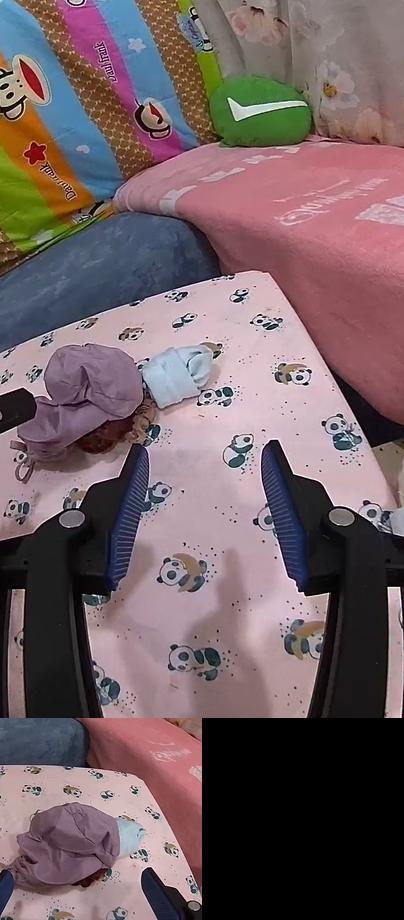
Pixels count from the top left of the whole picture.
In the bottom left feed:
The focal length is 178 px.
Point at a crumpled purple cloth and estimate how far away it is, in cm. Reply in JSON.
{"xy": [71, 849], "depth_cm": 18.7}
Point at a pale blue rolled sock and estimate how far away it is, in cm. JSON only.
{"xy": [130, 837], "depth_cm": 24.4}
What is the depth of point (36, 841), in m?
0.200
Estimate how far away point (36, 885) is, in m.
0.183
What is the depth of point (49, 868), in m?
0.180
